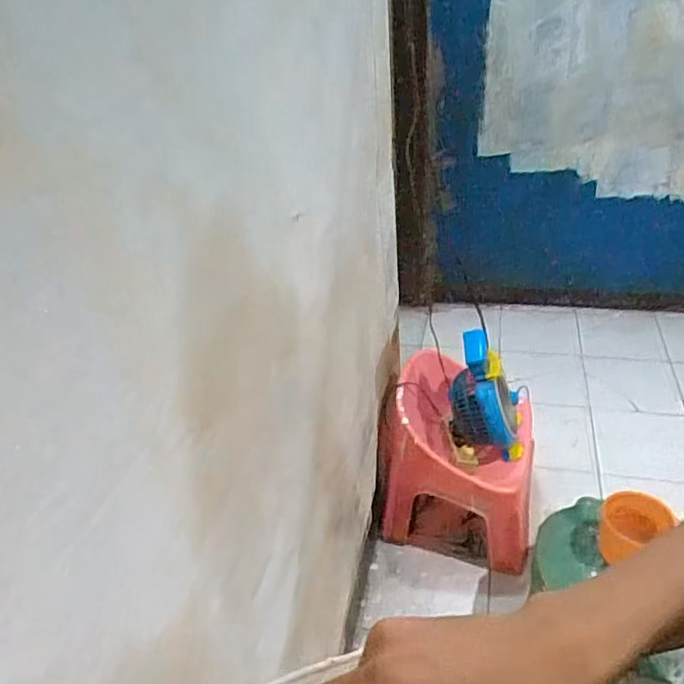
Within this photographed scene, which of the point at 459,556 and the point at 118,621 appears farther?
the point at 459,556

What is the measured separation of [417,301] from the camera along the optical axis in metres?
2.252

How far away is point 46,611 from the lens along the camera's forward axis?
1.288 ft

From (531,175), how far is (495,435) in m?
1.203

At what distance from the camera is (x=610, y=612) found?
30.1cm

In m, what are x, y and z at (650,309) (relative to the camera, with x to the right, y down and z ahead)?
(1.174, -0.123, 2.325)

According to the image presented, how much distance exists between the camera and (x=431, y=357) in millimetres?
1572

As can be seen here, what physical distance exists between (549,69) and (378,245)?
3.510 ft

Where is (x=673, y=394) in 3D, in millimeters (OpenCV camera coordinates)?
(1092, 172, 2014)

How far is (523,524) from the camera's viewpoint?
1.441 meters

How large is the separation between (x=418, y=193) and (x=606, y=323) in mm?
849

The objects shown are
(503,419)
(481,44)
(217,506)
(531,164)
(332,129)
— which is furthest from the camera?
(531,164)

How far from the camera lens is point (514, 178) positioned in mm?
2254

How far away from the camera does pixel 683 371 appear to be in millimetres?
2077

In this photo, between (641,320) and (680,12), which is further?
(641,320)

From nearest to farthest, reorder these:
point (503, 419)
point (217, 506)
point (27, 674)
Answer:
point (27, 674)
point (217, 506)
point (503, 419)

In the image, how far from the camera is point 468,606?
4.928 feet

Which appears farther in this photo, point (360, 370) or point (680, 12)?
point (680, 12)

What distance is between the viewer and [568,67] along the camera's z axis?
6.404ft

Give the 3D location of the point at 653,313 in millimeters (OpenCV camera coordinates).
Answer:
(1170, -108, 2298)

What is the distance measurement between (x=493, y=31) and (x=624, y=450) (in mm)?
1315

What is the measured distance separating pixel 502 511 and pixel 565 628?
3.927 ft

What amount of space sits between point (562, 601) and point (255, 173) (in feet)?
4.125
